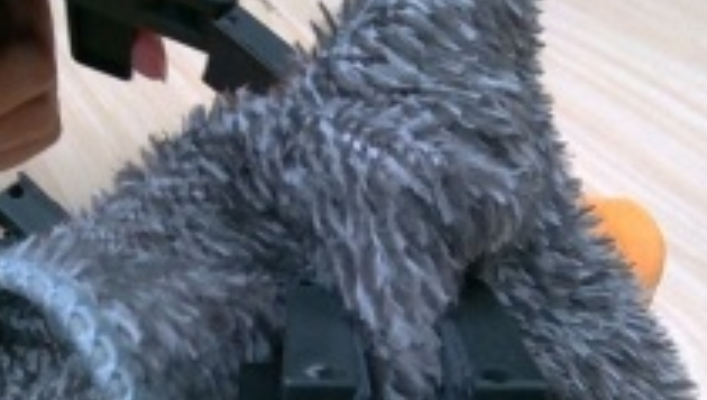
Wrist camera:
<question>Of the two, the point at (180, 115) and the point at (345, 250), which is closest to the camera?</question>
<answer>The point at (345, 250).</answer>
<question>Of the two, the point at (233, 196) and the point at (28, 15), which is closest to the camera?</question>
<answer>The point at (233, 196).</answer>
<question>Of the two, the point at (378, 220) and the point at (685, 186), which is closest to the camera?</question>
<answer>The point at (378, 220).</answer>
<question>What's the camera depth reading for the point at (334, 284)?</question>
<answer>9.0 centimeters.</answer>
